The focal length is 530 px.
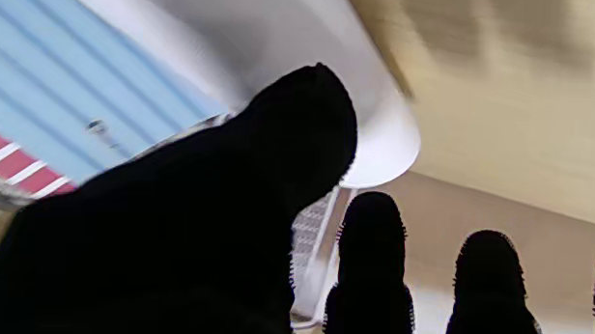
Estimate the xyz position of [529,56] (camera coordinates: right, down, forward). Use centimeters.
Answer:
(7.7, -3.6, 16.7)

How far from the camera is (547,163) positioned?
275mm

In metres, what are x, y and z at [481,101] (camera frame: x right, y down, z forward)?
(0.080, -0.028, 0.222)

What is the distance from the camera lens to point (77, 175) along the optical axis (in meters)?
0.356

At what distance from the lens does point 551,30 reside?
14.8 cm

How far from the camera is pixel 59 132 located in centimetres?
31.9

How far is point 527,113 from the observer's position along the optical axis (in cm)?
21.7

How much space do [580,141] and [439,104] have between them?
0.063m

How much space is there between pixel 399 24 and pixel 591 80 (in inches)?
2.61

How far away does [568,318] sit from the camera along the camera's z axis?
463 millimetres

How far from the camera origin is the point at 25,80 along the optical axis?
0.932 ft

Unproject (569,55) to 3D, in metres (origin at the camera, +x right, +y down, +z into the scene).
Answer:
(0.085, -0.035, 0.158)

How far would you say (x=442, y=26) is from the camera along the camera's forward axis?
169 millimetres

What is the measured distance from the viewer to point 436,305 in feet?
1.621
